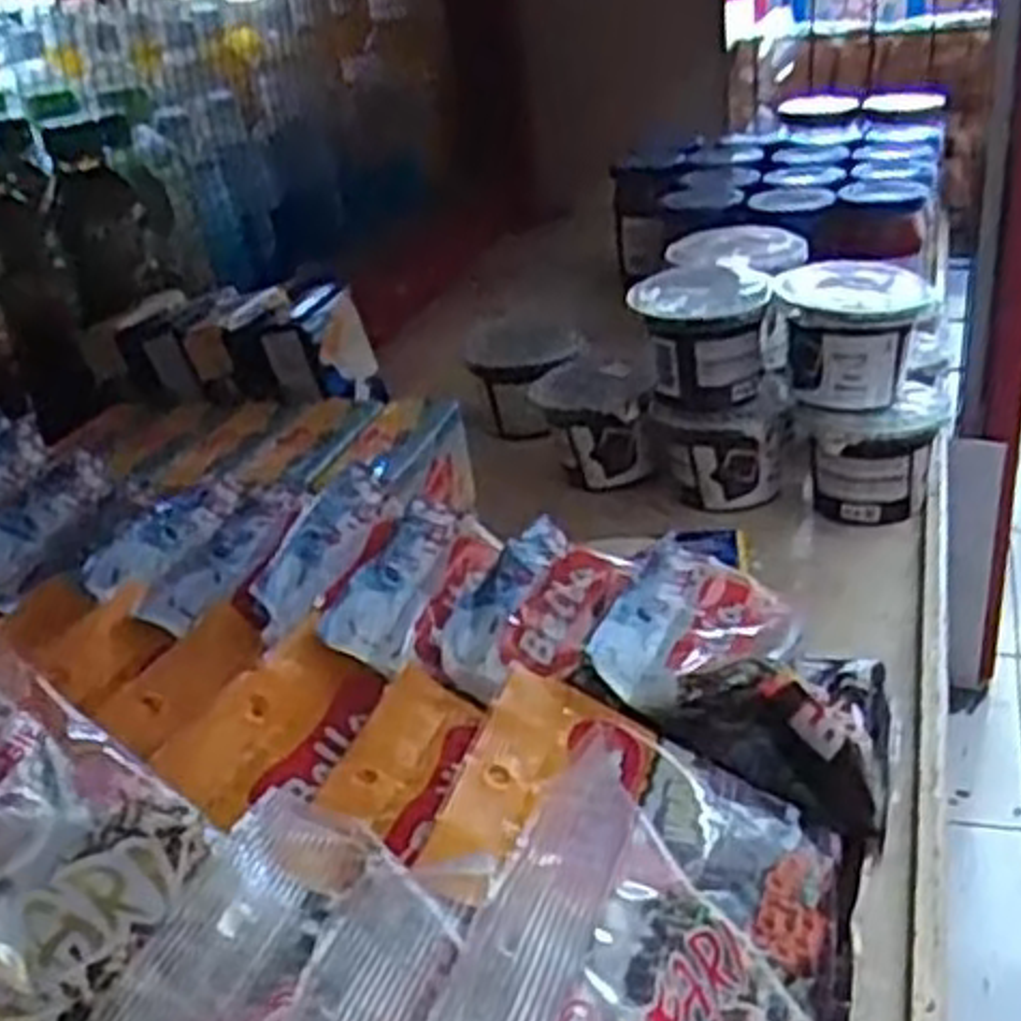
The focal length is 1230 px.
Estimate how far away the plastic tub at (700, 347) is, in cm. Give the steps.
Edge pixels: (626, 304), (773, 304)
Real size ≈ 7.1 cm
Apparent size = 773 - 626 = 147 px
Depth = focal length * real size / apparent size = 1230 * 7.1 / 147 = 59.4 cm
